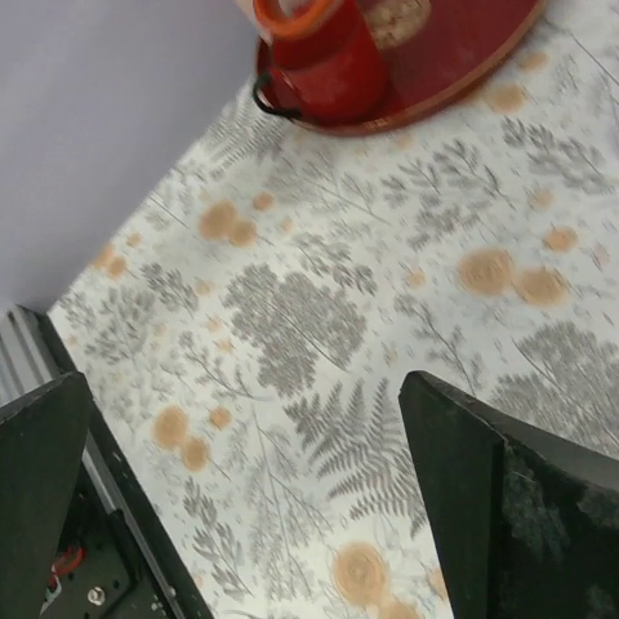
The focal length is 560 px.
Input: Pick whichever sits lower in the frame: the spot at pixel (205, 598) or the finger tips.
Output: The spot at pixel (205, 598) is lower in the frame.
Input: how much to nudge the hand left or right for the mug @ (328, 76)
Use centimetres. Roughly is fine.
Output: My estimate is 7 cm to the right.
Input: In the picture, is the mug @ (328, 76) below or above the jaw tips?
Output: The mug @ (328, 76) appears above the jaw tips in the picture.
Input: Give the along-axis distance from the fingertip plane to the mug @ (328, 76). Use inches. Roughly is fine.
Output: Close to 15 in.
